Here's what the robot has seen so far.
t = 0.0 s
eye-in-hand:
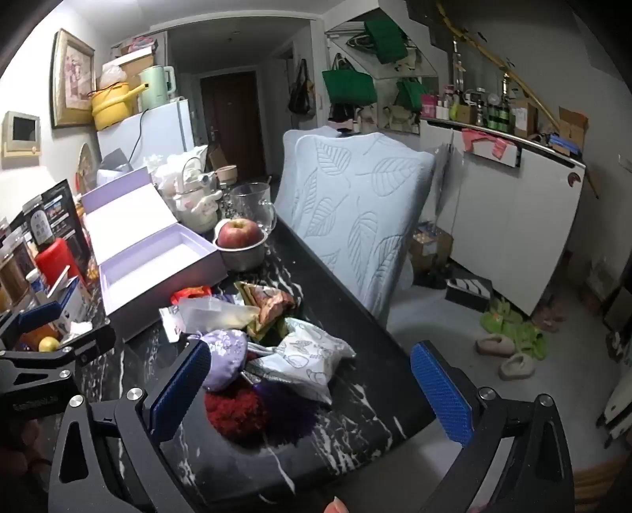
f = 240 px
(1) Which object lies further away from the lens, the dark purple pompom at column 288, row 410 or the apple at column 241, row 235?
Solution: apple
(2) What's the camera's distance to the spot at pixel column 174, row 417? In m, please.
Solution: 0.068
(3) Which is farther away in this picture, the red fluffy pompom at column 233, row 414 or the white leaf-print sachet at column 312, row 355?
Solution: white leaf-print sachet
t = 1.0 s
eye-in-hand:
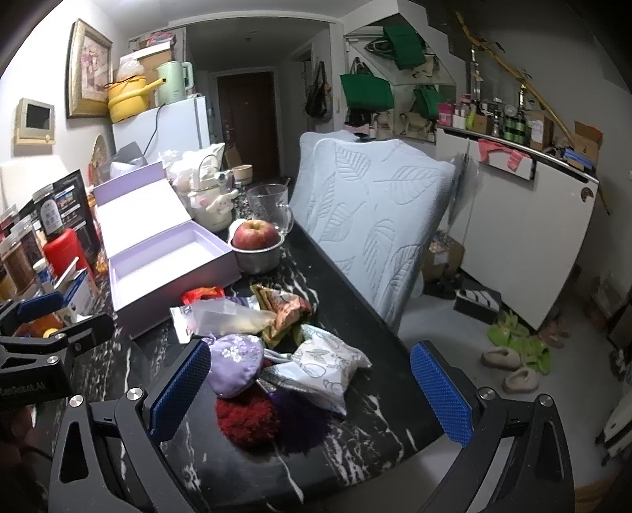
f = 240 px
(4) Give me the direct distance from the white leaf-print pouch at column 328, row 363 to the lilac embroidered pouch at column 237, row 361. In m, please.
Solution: 0.083
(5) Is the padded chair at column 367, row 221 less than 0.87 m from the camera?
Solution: Yes.
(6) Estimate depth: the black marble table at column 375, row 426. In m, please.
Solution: 0.199
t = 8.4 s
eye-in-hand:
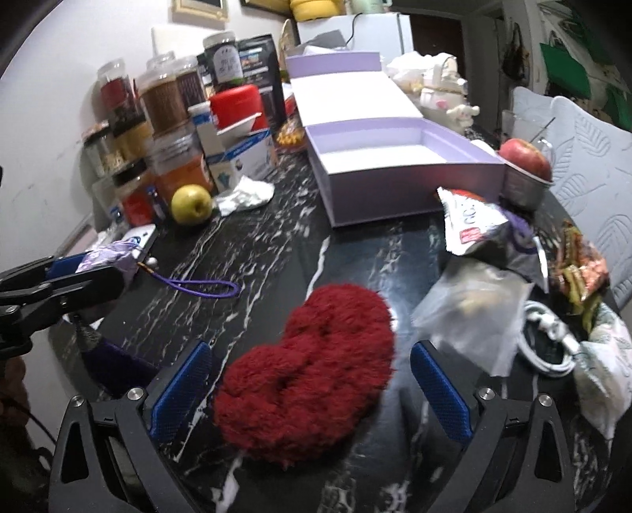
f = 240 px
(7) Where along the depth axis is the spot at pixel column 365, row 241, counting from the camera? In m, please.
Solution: 0.219
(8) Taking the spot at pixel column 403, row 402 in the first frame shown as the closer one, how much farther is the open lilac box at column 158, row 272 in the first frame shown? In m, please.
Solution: 0.223
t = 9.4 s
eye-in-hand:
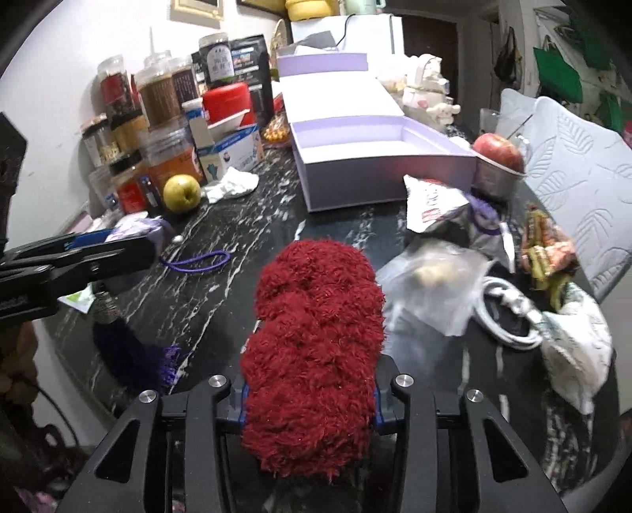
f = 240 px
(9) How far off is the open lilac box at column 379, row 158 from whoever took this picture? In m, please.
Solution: 0.225
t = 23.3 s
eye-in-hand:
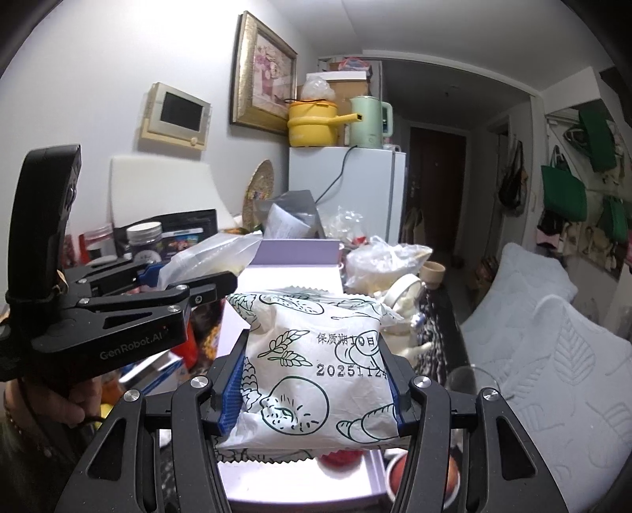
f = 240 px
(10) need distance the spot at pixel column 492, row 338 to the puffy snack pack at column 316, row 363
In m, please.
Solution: 0.807
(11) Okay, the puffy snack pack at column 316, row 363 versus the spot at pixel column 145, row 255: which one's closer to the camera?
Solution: puffy snack pack at column 316, row 363
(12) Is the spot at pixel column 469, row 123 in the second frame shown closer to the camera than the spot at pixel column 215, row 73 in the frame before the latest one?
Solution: No.
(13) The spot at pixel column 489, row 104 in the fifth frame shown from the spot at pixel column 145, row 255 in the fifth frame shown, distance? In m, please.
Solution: 2.802
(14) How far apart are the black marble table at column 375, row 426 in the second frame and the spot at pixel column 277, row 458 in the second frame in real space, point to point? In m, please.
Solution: 0.100
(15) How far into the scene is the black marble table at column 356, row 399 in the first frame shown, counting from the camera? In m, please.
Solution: 0.225
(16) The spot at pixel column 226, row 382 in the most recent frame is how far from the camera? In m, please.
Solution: 0.071
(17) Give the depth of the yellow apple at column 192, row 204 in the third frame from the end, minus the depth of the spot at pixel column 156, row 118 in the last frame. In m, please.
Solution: -0.152
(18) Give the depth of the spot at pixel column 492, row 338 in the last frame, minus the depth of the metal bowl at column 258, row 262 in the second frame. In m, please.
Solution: 0.213
